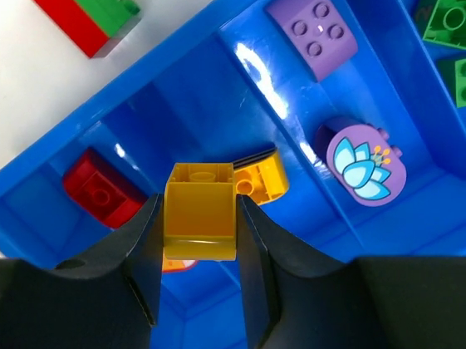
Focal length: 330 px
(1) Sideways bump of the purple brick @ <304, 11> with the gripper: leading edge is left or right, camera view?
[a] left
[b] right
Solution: b
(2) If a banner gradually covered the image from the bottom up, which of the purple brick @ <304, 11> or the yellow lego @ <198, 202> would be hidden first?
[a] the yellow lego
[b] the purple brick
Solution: a
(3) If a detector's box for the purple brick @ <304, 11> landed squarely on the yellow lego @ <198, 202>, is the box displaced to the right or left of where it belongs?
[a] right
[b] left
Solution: b
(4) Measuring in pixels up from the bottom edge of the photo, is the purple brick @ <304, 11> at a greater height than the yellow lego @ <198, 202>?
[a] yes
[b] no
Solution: a
